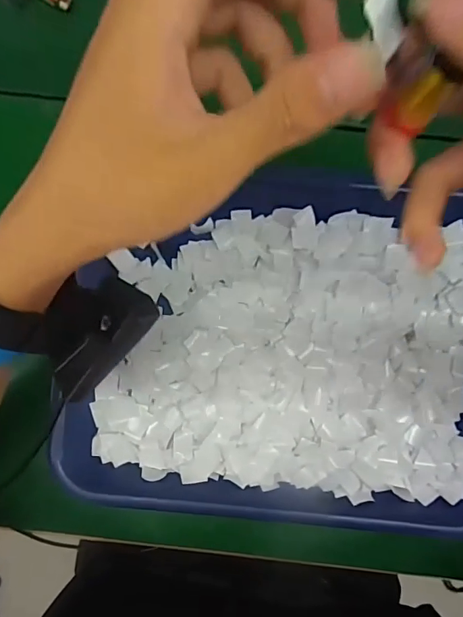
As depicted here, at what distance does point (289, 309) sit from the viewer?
1.180 feet

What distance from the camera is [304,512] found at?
1.057 feet

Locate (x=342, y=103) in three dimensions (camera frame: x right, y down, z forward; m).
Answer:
(0.033, -0.058, 0.157)

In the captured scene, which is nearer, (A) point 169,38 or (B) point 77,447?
(A) point 169,38

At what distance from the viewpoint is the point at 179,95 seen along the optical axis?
17.3cm

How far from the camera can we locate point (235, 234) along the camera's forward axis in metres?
0.377

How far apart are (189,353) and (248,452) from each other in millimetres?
88

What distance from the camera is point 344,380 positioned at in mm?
345

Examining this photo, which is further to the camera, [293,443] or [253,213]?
[253,213]

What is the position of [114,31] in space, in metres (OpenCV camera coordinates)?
(-0.038, -0.085, 0.172)

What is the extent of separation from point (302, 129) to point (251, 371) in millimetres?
210

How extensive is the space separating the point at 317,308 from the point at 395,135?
0.178 meters

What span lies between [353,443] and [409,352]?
8.1cm

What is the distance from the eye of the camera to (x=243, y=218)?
37.8 cm

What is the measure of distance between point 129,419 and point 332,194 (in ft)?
0.737

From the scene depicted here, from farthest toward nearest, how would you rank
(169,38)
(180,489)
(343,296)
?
1. (343,296)
2. (180,489)
3. (169,38)

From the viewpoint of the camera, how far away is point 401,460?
0.341m

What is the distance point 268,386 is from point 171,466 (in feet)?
0.318

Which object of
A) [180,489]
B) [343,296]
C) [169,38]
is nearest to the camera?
[169,38]

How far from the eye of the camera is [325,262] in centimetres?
36.6

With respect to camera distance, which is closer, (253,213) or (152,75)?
(152,75)

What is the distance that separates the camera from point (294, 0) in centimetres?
19.8

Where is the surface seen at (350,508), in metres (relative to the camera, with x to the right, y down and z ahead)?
(0.090, 0.149, 0.321)
